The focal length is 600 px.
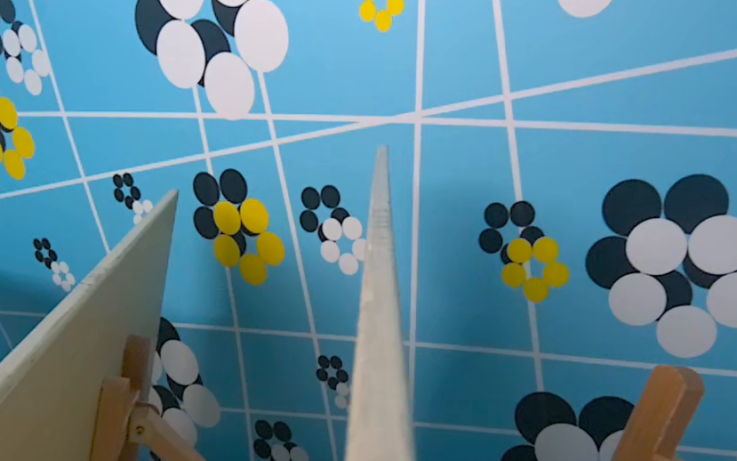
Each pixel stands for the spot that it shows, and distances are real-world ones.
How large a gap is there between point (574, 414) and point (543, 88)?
252 mm

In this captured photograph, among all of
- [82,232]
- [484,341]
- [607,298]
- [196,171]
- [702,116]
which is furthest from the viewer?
[82,232]

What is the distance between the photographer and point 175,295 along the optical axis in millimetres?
639

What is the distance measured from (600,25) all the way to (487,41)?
76 mm

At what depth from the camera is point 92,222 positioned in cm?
65.6

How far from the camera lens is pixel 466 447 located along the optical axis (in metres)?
0.550

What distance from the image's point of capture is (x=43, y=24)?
610 mm

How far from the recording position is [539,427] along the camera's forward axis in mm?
520

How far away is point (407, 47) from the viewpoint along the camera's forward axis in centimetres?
48.7

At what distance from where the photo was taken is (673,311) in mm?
459

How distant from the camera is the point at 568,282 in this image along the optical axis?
0.482 m

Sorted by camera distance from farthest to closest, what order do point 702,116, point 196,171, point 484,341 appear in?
point 196,171 > point 484,341 > point 702,116

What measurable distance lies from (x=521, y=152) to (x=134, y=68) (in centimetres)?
36.6

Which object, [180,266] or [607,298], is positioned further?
[180,266]

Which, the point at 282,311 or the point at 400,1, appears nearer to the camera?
the point at 400,1

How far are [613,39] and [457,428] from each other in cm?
32.6

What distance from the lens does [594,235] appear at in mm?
467

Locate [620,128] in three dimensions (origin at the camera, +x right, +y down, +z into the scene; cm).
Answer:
(17.9, -6.4, 44.5)

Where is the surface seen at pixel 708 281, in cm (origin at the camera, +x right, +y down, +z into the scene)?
(24.9, 3.8, 44.6)

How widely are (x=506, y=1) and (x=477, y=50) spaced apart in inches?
1.36

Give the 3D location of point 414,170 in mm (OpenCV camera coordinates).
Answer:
(39, -43, 508)

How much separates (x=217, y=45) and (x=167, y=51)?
0.178 ft

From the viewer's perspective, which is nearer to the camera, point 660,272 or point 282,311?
point 660,272
